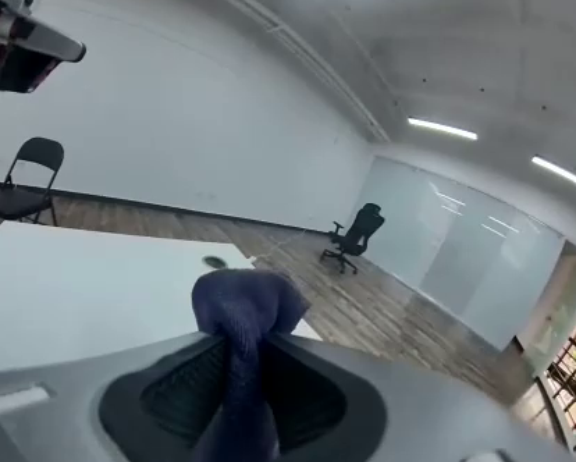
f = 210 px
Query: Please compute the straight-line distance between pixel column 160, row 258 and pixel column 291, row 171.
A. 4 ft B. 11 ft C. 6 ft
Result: B
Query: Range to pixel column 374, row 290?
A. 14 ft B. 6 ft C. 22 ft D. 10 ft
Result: D
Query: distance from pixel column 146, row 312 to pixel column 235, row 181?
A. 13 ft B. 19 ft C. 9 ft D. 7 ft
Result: C
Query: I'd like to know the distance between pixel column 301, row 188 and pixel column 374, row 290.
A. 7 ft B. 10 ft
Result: A
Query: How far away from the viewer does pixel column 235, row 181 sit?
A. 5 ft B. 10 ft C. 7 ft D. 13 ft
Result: B
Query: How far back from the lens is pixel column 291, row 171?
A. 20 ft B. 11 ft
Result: B
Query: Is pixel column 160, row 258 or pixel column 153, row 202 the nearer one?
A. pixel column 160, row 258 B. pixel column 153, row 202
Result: A
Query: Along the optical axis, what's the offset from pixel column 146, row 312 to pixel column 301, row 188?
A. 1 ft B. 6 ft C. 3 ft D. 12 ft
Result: D
